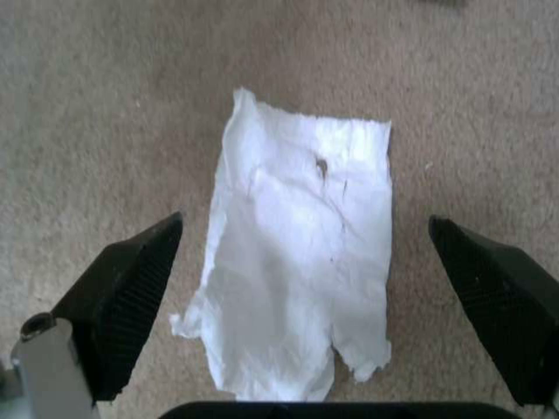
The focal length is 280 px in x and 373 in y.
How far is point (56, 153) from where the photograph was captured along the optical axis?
20.2cm

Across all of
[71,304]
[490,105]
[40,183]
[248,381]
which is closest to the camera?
[71,304]

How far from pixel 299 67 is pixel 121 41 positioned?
138 mm

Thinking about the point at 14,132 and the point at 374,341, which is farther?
the point at 14,132

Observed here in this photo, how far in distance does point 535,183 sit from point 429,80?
69 mm

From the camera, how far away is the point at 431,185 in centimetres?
15.6

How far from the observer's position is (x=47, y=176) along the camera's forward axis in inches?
7.87

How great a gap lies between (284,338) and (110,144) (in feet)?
0.521

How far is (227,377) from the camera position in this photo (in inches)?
5.08

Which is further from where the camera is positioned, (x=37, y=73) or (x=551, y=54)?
(x=37, y=73)

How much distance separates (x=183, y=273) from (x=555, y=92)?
226mm

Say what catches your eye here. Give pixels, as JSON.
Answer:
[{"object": "white tissue", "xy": [303, 249]}]

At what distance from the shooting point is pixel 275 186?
154 mm

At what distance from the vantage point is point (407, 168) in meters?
0.160

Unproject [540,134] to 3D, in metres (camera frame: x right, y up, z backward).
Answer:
(0.142, 0.031, -0.152)

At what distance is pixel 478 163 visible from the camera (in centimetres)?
15.5

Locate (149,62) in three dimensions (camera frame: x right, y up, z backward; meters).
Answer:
(-0.094, 0.081, -0.204)

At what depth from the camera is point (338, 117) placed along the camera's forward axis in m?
0.171
